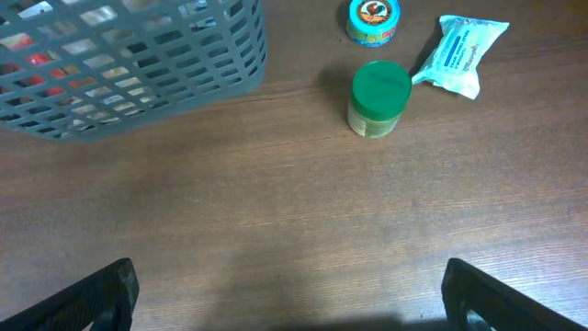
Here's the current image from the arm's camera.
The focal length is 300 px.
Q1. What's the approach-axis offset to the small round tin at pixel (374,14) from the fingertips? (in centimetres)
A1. 40.6 centimetres

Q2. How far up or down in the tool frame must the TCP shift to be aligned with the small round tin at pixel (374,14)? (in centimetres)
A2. Up 9.1 centimetres

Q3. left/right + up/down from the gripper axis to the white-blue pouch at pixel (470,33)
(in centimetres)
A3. Right 23.8 centimetres and up 6.6 centimetres

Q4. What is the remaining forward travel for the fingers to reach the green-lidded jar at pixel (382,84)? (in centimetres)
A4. 27.3 centimetres

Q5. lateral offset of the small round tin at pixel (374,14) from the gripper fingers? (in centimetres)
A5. Right 11.6 centimetres

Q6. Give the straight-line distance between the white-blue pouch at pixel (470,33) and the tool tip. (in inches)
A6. 17.3 inches

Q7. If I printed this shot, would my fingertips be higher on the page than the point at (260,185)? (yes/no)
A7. No

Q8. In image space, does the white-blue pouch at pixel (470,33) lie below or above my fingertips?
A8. Above

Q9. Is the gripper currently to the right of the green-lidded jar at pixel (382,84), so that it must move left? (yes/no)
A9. No

